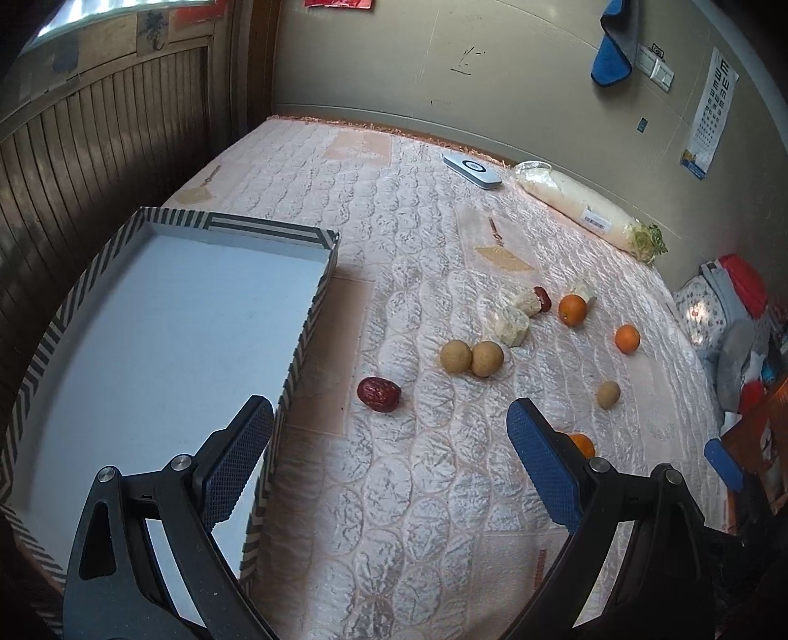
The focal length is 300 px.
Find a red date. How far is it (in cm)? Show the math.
Location: (378, 394)
Edges: (356, 389), (400, 400)
Apparent size = √((400 − 356)² + (400 − 389)²) = 45 px
Actual size ≈ 2.8 cm
Distance = focal length × actual size / apparent size = 300 × 2.8 / 45 = 18.7 cm
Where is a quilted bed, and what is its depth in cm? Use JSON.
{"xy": [419, 493], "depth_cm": 16.6}
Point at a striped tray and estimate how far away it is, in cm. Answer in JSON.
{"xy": [162, 315], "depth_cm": 19.6}
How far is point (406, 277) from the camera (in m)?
0.270
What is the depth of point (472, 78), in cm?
53.8
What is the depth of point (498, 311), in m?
0.271
